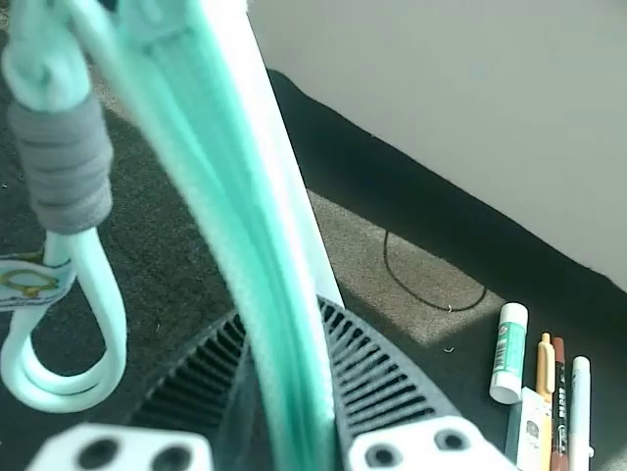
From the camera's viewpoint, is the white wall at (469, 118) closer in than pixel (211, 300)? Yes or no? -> no
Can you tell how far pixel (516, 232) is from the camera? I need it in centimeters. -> Roughly 47.3 cm from the viewpoint.
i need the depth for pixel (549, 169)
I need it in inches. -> 16.6 in.
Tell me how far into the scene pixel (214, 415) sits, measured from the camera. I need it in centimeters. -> Around 8.7 cm.
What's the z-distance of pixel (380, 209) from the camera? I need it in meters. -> About 0.468 m from the camera.
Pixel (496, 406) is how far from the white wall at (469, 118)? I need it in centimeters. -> That's roughly 26.0 cm.
